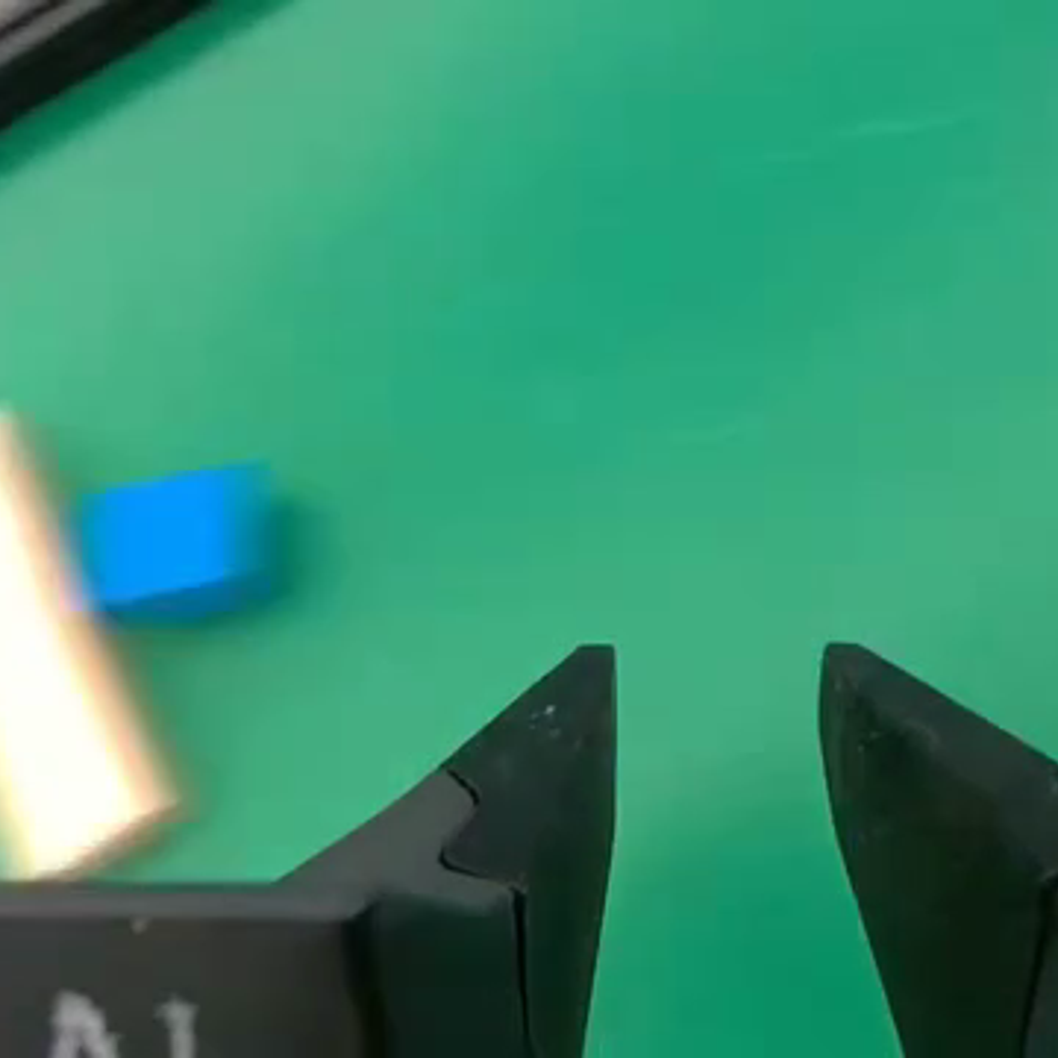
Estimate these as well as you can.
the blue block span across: 4.1 centimetres
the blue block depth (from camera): 22.3 centimetres
